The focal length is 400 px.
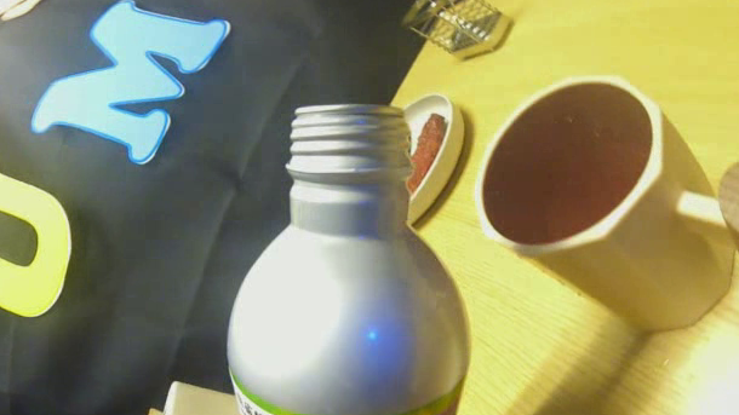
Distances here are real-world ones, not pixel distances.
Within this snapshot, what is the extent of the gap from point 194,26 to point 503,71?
0.546 metres

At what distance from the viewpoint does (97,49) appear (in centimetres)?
56.1

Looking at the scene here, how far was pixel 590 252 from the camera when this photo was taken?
0.101 metres

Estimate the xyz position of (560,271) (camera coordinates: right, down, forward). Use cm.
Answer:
(6.2, 2.1, 11.7)

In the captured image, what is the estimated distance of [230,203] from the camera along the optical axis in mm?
646

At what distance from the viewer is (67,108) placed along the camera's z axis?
0.550m

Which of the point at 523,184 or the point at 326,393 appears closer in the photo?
the point at 326,393

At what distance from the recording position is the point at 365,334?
2.88 inches

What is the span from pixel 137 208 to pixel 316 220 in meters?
0.634

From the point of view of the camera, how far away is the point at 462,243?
32.8 centimetres

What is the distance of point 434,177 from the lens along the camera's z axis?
38.0 centimetres

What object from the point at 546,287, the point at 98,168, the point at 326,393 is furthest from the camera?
the point at 98,168

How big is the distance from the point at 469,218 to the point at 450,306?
0.852 feet

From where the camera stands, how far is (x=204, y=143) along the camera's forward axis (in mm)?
632

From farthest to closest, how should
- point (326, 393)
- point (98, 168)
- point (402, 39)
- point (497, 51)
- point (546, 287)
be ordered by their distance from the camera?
point (402, 39) → point (98, 168) → point (497, 51) → point (546, 287) → point (326, 393)

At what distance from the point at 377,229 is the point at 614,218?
0.207ft

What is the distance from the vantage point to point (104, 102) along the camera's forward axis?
57.4cm

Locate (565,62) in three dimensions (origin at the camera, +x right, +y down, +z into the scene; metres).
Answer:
(0.185, -0.175, 0.331)

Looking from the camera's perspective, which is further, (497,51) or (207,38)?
(207,38)

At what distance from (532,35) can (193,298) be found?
0.677m

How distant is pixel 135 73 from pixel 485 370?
2.410 ft

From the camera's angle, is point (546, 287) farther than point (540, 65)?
No

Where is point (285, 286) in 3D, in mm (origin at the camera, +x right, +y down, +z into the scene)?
(-18, 18, 80)
